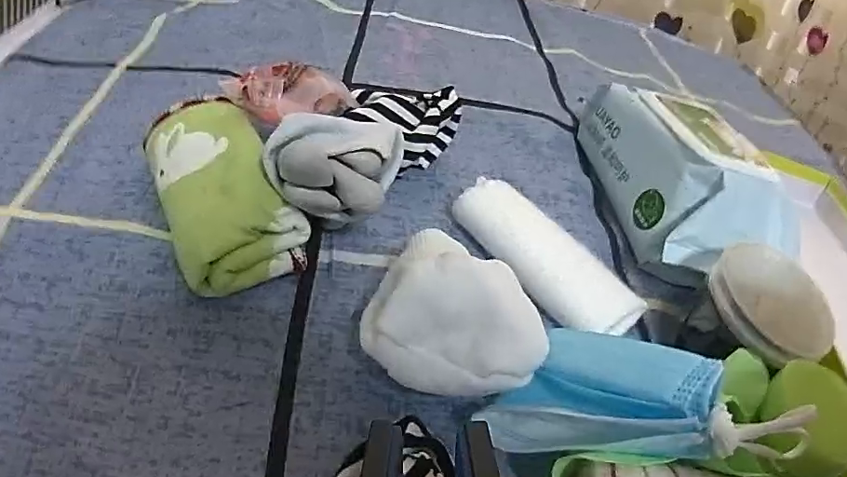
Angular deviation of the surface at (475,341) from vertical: 47°
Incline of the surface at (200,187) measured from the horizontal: 24°
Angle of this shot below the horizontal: 42°
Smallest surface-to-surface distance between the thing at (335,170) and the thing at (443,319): 2 centimeters
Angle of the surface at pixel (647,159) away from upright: 16°
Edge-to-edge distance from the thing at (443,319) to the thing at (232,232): 4 centimeters
